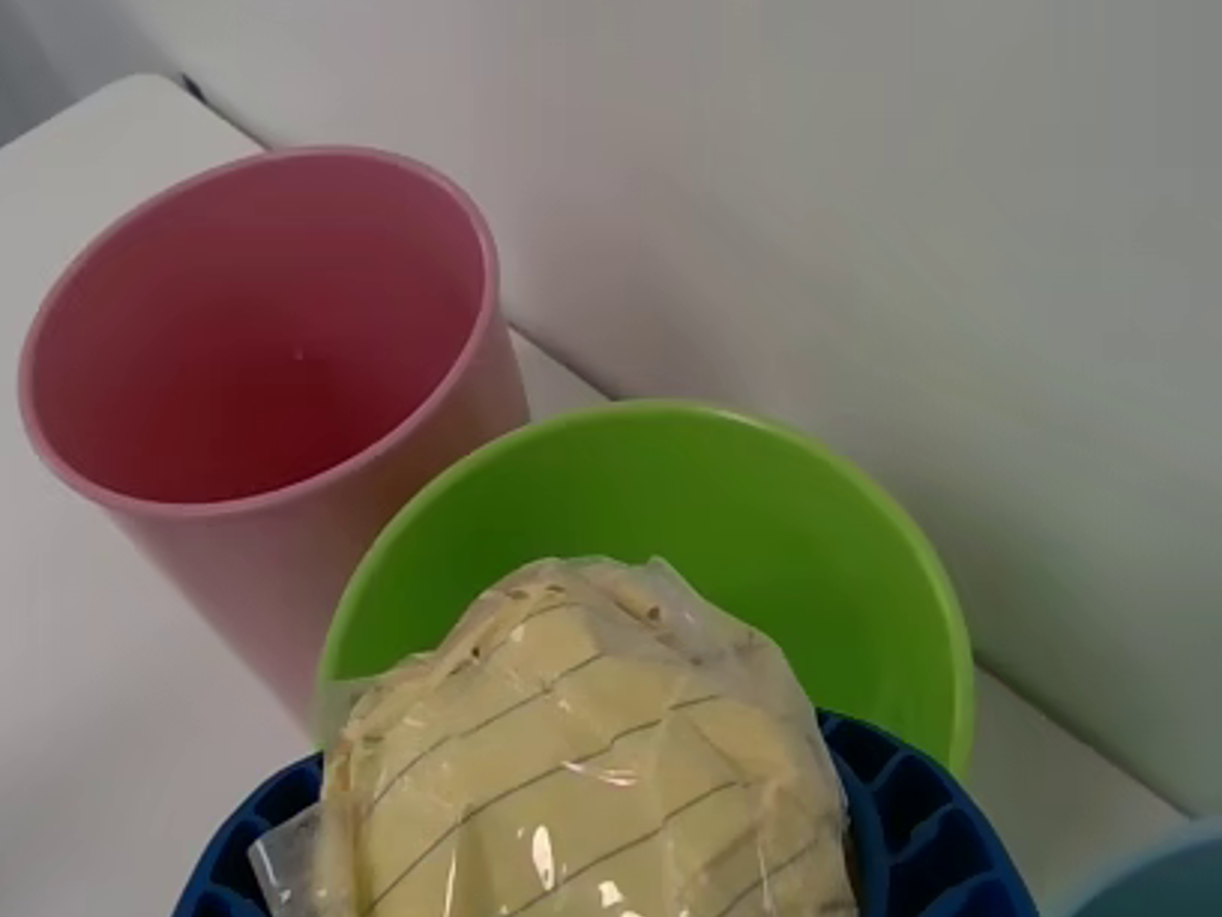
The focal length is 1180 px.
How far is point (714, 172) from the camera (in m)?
0.434
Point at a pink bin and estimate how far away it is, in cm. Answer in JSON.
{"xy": [253, 382], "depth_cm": 49.4}
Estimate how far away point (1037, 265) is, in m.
0.343
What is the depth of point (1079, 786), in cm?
46.6
